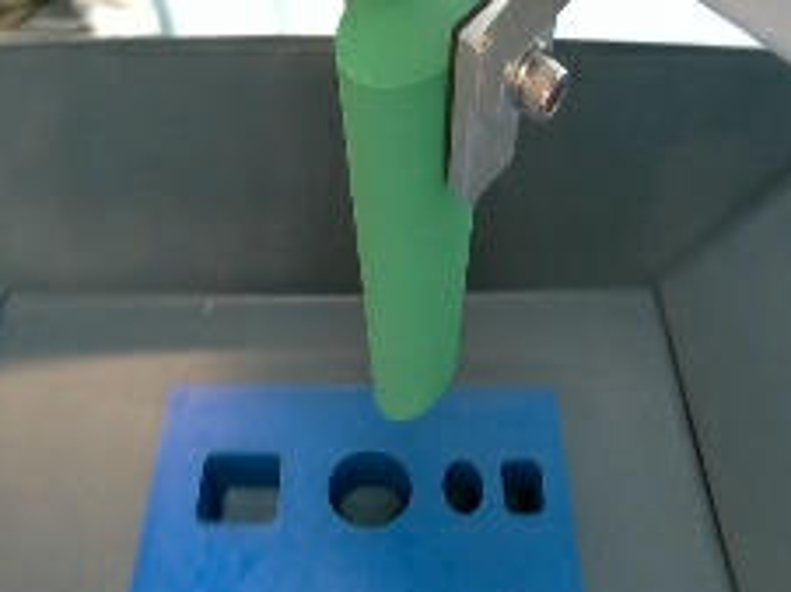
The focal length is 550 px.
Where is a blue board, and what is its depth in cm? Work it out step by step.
Location: (246, 551)
Endpoints: (145, 528), (572, 528)
Size in pixels = 572 - 145 = 427 px
True size ≈ 22.7 cm
Distance = focal length · true size / size in pixels = 550 · 22.7 / 427 = 29.2 cm
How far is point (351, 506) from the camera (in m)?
0.332
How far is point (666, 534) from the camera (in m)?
0.339
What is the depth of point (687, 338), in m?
0.386
